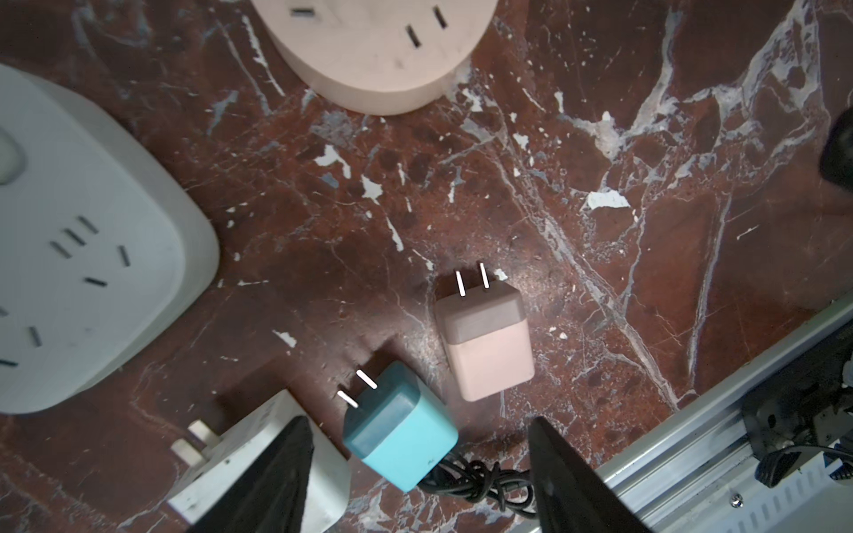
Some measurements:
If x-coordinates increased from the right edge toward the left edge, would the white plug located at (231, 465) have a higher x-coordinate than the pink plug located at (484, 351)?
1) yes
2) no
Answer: 1) yes
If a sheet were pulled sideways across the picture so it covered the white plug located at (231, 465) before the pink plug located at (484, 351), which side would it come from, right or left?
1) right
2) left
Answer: 2) left
